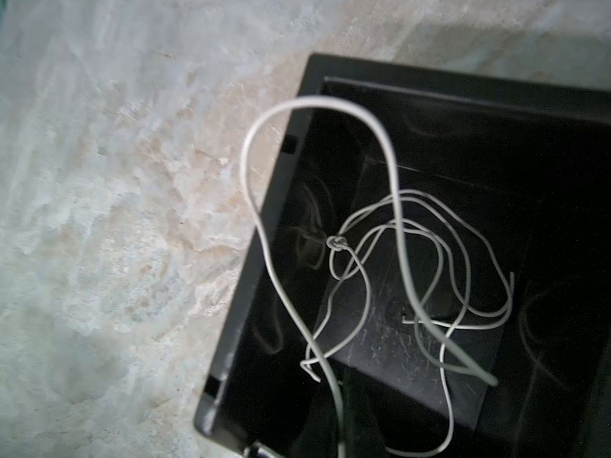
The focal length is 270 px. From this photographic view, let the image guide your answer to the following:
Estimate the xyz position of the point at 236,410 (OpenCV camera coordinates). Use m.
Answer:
(-0.027, 0.069, 0.114)

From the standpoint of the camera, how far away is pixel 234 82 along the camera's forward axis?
224 millimetres

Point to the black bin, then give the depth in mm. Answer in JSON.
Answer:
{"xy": [485, 88], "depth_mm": 78}

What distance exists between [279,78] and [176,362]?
21.3cm

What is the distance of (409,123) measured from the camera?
0.11 metres

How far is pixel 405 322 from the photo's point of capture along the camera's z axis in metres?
0.15

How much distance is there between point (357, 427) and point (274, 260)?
0.06m

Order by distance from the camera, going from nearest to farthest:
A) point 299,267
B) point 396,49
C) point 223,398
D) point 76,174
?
point 223,398
point 299,267
point 396,49
point 76,174

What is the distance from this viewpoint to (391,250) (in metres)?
0.15

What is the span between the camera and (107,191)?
270 millimetres

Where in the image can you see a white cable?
[316,98]

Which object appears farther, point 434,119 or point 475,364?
point 475,364

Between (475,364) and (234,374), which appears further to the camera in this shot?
(475,364)

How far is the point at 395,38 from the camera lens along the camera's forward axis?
173 mm

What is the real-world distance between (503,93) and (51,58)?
1.441 ft

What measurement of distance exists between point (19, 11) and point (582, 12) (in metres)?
0.56

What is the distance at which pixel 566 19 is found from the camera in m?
0.13

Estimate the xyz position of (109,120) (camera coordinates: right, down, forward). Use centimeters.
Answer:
(-18.1, -9.6, 28.0)

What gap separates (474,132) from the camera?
93 mm
